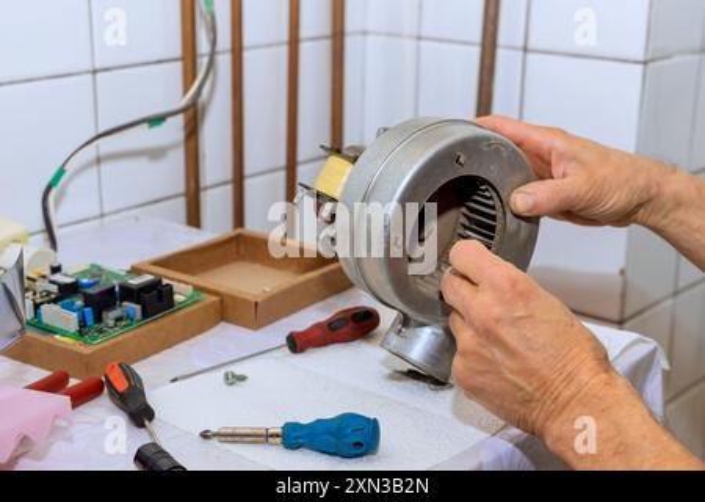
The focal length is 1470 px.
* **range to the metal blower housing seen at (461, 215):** 41.5 in
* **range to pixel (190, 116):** 56.5 in
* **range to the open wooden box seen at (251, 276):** 49.2 in
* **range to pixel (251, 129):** 59.5 in
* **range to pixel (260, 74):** 59.3 in
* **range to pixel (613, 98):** 56.2 in
